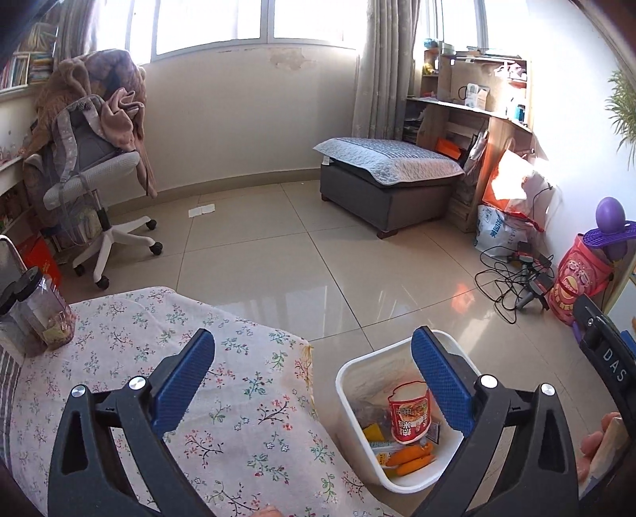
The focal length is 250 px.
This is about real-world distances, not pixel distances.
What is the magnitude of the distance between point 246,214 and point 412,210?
0.861m

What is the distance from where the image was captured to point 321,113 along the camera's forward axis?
58.74 inches

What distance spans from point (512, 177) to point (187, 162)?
6.407ft

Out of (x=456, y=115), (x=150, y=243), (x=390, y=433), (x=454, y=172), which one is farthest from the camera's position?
(x=456, y=115)

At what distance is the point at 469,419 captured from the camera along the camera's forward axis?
2.16 inches

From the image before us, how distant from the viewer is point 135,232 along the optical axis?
1124 millimetres

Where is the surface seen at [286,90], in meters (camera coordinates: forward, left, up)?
(1.334, 0.179, 1.155)

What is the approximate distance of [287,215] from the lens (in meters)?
1.282

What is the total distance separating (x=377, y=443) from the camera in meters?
0.352

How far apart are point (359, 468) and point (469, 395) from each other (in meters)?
0.317

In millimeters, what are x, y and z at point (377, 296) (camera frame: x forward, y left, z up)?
(813, -219, -114)

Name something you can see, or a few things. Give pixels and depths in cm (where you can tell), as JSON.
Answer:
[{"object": "clear jar", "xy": [35, 310]}, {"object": "office chair", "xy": [92, 179]}, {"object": "white bin", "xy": [350, 402]}, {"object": "grey ottoman", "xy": [384, 206], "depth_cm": 101.0}, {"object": "red noodle cup", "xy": [409, 411], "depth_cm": 34.4}, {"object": "floral cloth", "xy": [119, 338], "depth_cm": 33.4}]

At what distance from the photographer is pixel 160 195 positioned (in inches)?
57.60

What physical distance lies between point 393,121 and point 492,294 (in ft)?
4.136

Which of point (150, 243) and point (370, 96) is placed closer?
point (150, 243)

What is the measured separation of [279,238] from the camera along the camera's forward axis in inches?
43.39

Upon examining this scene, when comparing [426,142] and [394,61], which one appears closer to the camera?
[394,61]

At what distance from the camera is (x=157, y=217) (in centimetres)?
130.5
